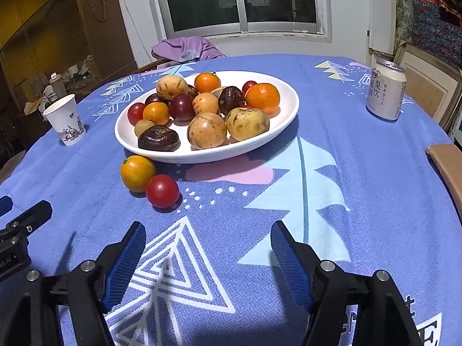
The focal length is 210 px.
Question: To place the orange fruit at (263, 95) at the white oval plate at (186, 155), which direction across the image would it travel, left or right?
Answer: Left

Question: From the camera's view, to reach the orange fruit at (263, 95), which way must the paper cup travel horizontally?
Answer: Right

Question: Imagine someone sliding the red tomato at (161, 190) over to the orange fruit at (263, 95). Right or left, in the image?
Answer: Right

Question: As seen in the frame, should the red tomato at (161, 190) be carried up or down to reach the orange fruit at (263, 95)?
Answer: Up

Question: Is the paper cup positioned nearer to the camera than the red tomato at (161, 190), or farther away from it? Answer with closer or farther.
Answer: Farther

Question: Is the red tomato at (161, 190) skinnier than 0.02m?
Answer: No

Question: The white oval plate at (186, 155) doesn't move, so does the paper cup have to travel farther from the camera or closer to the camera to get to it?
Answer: Closer

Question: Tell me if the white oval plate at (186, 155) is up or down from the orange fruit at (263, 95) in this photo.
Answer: Down

